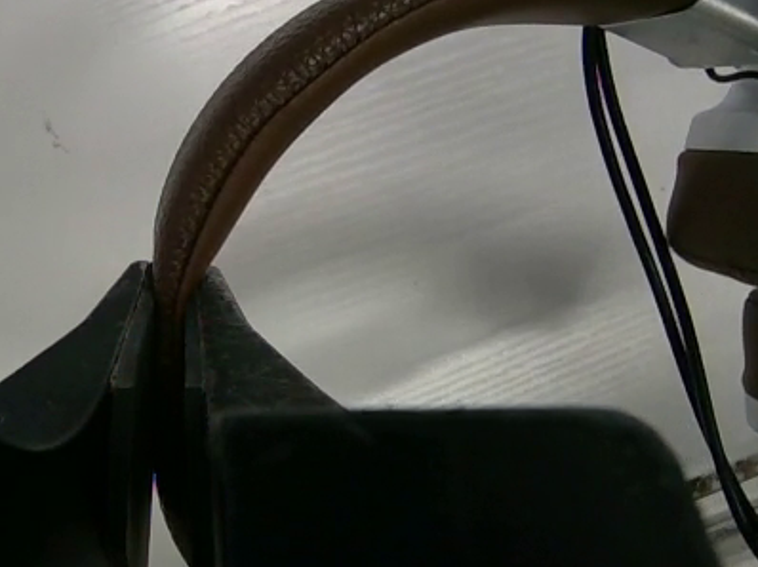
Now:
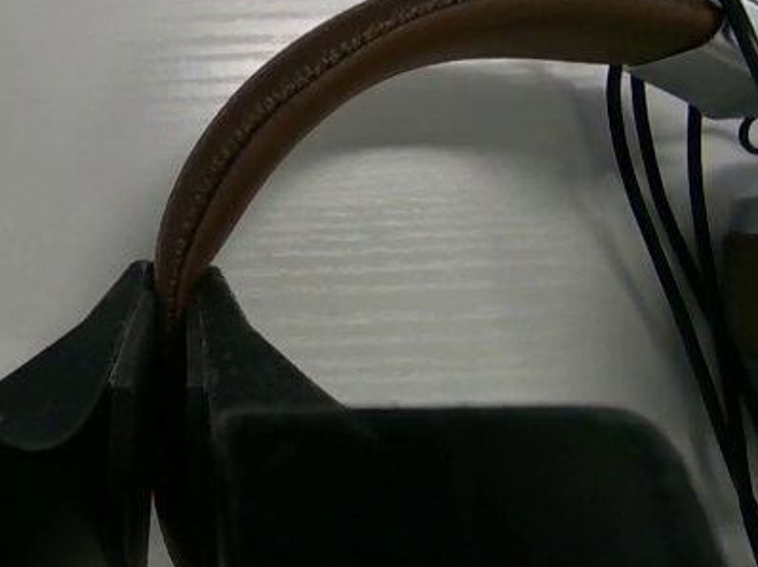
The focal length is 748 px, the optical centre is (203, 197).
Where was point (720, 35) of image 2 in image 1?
moved
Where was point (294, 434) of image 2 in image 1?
on the gripper
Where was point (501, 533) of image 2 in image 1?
on the gripper
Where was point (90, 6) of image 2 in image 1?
out of view
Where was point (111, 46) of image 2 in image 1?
out of view
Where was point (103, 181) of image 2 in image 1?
out of view
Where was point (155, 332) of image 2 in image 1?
on the gripper
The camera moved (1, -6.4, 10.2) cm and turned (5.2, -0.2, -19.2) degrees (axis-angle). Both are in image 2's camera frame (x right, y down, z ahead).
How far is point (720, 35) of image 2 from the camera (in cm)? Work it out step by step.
Match in image 1: it moved, so can't triangulate
Depth ~ 12.2 cm
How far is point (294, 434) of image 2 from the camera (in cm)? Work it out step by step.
Match in image 1: it moves with the camera, so can't triangulate
Depth ~ 3.3 cm
